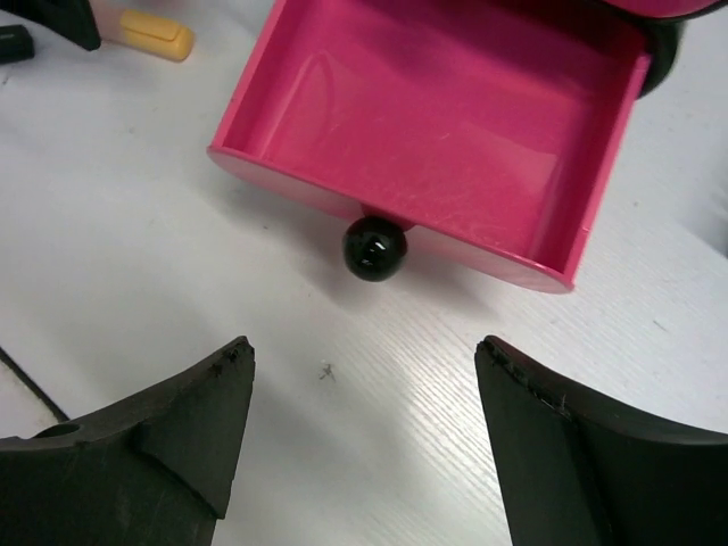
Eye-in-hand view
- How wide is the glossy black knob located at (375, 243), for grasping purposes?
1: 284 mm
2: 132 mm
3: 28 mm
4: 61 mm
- 3
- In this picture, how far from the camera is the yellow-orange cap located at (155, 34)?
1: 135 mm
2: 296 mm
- 2
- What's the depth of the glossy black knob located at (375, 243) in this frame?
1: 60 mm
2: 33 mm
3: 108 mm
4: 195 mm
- 4
